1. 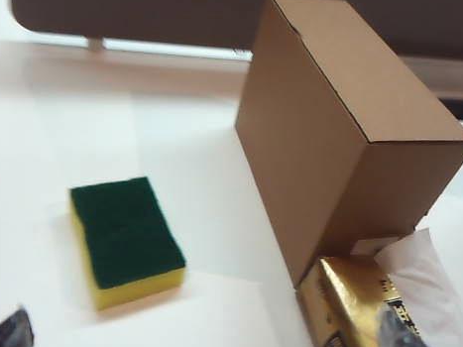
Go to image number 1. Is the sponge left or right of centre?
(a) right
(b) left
b
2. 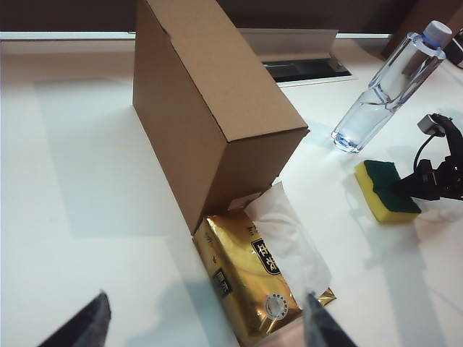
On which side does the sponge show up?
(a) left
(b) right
b
